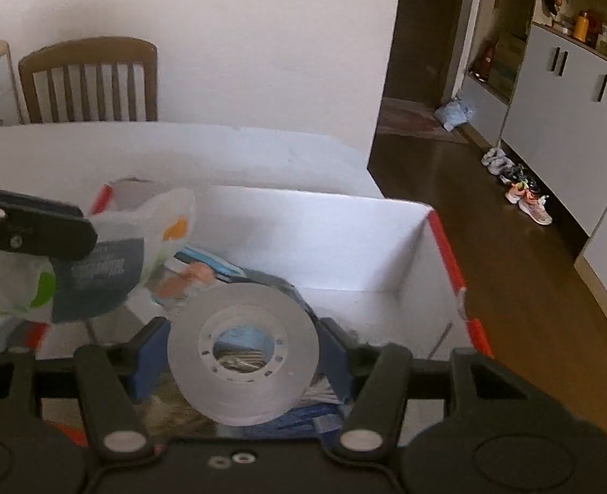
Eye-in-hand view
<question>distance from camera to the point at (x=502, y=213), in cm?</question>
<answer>I'd estimate 188.1 centimetres.</answer>
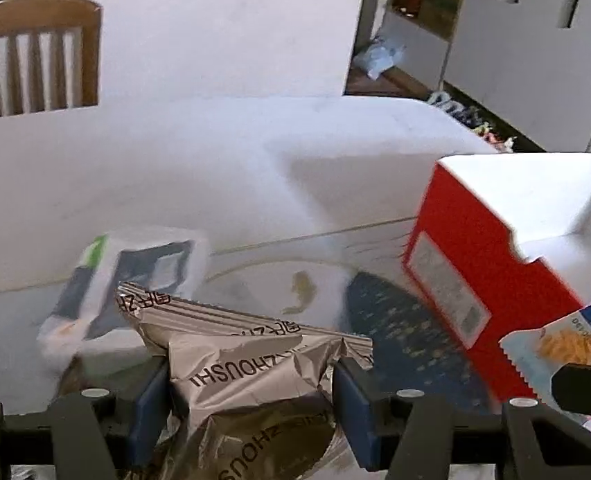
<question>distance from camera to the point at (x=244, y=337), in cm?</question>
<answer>I'd estimate 13.1 centimetres.</answer>
